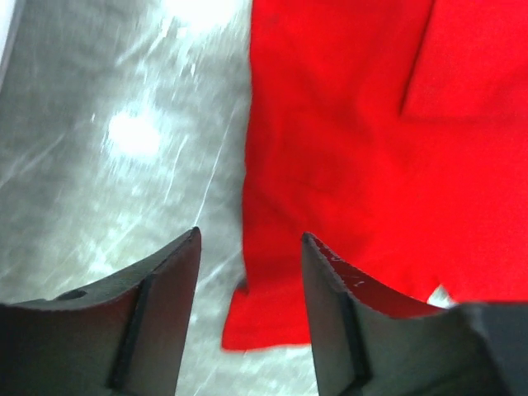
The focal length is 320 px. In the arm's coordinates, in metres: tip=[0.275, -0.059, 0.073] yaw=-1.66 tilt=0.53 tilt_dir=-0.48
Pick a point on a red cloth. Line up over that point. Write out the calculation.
Red cloth: at (362, 149)
Going straight down, the gripper lands at: (232, 189)
Gap right in the picture: about 0.084 m
Gap up in the picture: about 0.025 m
Picture right, in the arm's axes = (cos(yaw), sin(yaw)) = (cos(-1.66), sin(-1.66)) = (-0.089, -0.996)
Picture up, in the arm's axes = (-sin(yaw), cos(yaw)) = (0.996, -0.089)
Move = gap right * picture right + gap up * picture up = 0.084 * (-0.089, -0.996) + 0.025 * (0.996, -0.089) = (0.017, -0.086) m
Target = tip + move = (0.275, -0.059) + (0.017, -0.086) = (0.292, -0.145) m
Distance to move = sqrt(0.017^2 + (-0.086)^2) = 0.088 m
Lined up already (within 0.02 m)? 0.088 >= 0.02, so no
